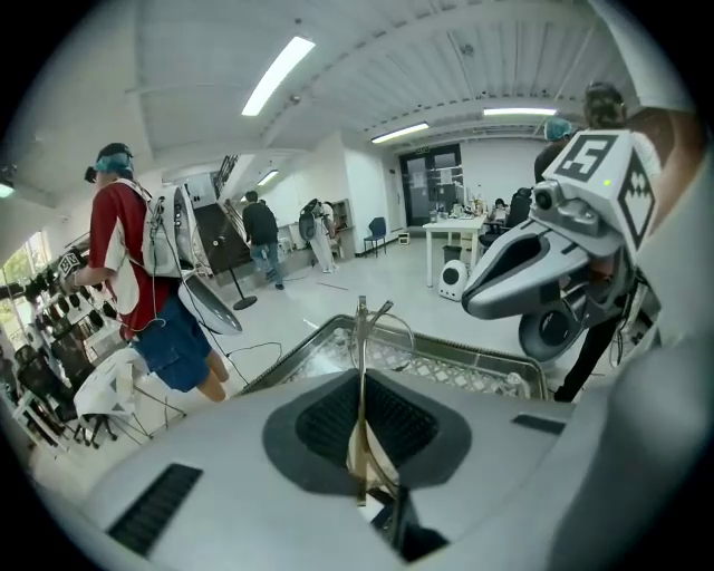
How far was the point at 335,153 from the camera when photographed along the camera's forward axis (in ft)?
9.447

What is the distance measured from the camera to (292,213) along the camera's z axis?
4.319 m

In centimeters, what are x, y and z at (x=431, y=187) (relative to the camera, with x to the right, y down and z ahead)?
(213.1, -285.0, 417.1)

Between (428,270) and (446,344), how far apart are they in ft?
5.381

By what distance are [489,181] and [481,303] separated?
5003 millimetres

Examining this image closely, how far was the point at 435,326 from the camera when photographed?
1.363 m

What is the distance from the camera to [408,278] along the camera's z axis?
2302 millimetres

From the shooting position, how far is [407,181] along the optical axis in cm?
447.0

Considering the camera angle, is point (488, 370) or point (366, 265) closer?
point (488, 370)

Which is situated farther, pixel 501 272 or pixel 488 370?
pixel 488 370

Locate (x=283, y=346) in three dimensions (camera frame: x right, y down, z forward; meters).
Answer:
(-0.669, 0.546, 1.421)

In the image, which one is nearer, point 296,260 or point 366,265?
point 366,265

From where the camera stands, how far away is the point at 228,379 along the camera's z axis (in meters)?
1.049

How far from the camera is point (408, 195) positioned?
4661 millimetres

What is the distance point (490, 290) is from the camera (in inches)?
4.26

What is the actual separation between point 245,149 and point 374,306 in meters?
3.477

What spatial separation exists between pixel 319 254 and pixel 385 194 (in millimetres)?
2609
